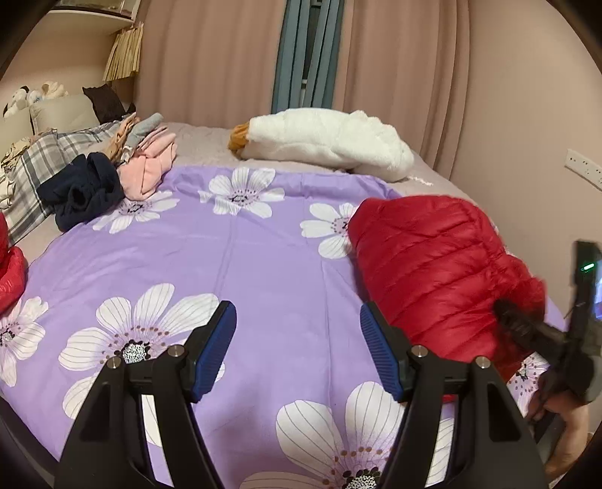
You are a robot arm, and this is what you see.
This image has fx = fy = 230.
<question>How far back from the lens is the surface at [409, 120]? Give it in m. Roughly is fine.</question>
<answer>1.21m.</answer>
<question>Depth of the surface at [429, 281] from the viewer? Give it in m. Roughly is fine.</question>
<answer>0.22m.</answer>
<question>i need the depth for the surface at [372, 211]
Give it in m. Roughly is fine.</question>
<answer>0.35m.</answer>
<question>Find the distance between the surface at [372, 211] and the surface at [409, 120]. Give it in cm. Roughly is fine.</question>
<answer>128cm.</answer>
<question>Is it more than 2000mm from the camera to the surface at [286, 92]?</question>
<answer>Nope.</answer>
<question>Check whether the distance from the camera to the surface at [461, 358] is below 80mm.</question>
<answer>Nope.</answer>
